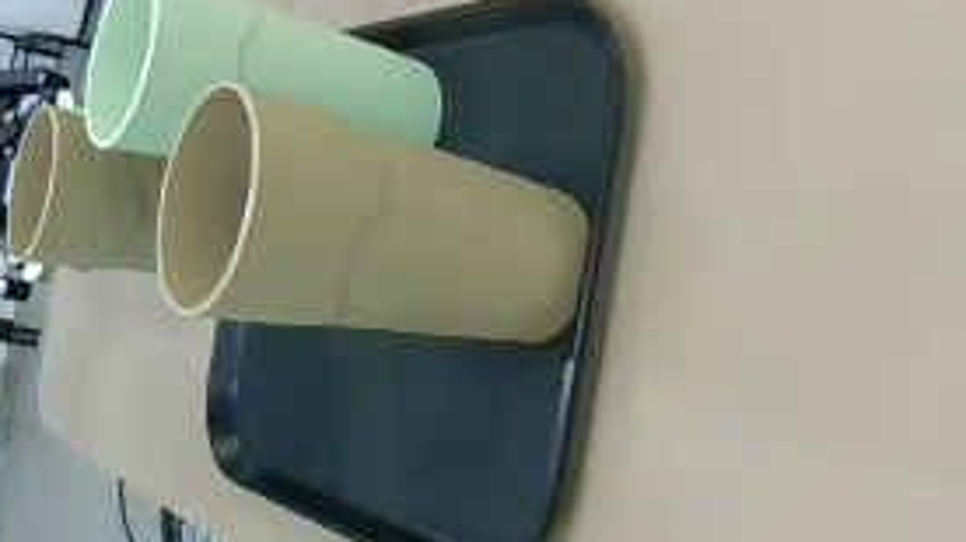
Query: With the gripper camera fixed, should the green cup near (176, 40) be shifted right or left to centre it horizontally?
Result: right
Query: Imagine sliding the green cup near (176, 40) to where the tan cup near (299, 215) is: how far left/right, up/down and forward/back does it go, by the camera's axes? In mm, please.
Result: right: 58 mm, down: 89 mm and back: 102 mm
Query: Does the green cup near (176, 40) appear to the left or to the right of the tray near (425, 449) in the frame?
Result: left
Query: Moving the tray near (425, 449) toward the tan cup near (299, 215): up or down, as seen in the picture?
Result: up
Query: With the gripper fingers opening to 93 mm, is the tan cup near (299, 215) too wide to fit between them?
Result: no
